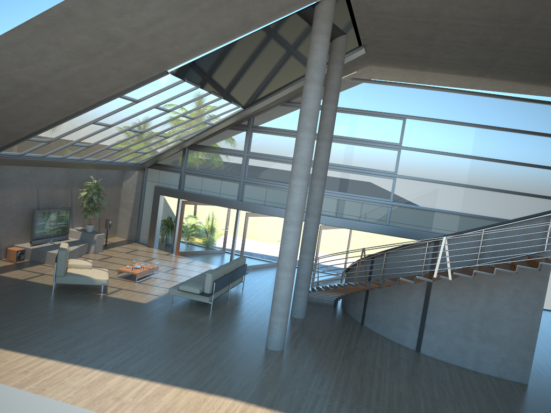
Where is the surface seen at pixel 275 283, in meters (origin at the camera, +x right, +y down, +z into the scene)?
(0.01, 1.54, 9.54)

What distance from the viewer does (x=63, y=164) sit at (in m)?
13.5

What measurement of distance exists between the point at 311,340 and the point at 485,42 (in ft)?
25.7

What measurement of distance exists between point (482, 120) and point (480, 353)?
25.2 feet

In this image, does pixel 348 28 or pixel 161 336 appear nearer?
pixel 161 336

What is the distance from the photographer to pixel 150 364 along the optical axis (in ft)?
26.8

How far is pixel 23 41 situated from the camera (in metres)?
6.92

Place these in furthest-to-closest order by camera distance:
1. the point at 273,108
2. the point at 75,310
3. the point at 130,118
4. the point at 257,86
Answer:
the point at 273,108
the point at 257,86
the point at 130,118
the point at 75,310

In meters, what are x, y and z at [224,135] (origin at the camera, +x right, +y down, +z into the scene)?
(-1.78, -2.45, 16.54)

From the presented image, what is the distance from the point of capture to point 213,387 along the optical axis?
25.1ft

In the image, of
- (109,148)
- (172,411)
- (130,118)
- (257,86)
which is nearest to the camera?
(172,411)

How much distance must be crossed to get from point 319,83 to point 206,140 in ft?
27.5

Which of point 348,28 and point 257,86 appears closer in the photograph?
point 348,28

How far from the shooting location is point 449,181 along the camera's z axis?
1482cm

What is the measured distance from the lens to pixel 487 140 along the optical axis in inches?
576

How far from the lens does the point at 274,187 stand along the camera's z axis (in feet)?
52.3

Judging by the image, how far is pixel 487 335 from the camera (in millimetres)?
9858

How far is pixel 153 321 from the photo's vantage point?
33.4 ft

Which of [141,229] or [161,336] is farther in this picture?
[141,229]

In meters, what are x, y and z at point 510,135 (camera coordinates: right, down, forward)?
(7.17, -2.18, 14.58)

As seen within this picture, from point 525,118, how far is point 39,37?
13.4 meters

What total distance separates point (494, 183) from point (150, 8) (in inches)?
459

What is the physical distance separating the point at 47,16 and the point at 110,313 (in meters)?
6.19
